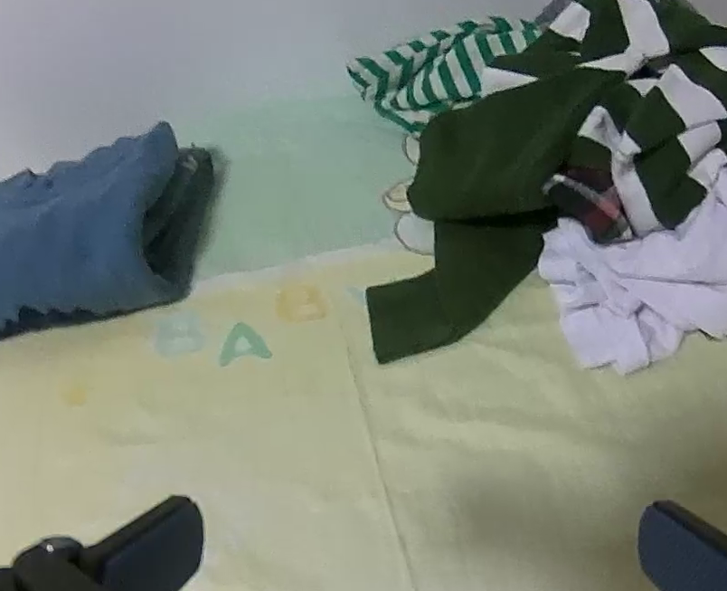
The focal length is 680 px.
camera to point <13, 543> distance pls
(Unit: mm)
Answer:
About 322mm
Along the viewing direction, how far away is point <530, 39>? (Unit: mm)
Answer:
About 460mm
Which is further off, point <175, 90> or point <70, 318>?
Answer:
Point <175, 90>
